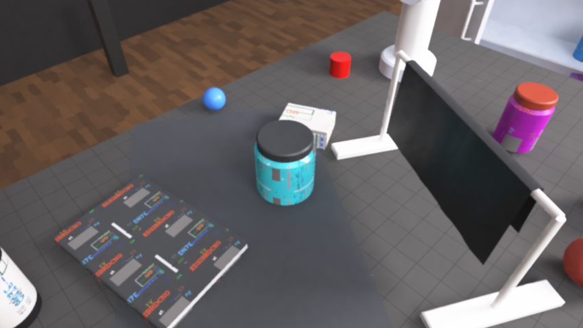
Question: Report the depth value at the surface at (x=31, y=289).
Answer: 433mm.

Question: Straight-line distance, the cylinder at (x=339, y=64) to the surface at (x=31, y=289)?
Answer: 618mm.

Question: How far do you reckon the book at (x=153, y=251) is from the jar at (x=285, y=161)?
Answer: 196mm.

